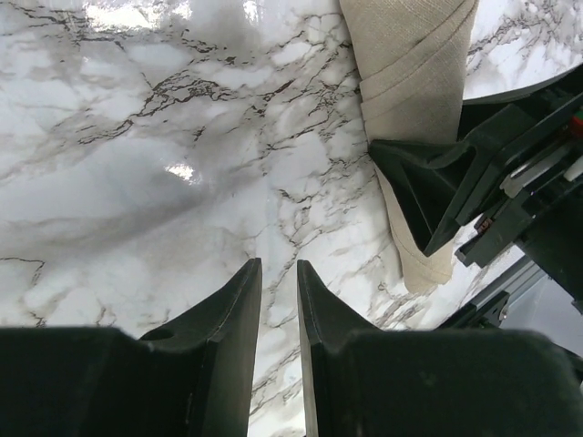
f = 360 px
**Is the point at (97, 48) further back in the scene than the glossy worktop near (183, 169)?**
No.

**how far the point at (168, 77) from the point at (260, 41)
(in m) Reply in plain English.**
Measured in 3D, the distance from the point at (168, 77) to the point at (260, 41) is 0.048 m.

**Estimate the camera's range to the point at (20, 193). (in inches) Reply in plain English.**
From the viewpoint of this photo, the point at (20, 193) is 5.1 in away.

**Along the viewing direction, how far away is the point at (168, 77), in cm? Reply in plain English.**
Seen from the camera, the point at (168, 77) lies at a depth of 14.7 cm.

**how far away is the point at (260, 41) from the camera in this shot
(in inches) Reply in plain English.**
From the lens, the point at (260, 41) is about 6.5 in away.

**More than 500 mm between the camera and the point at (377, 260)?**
No.

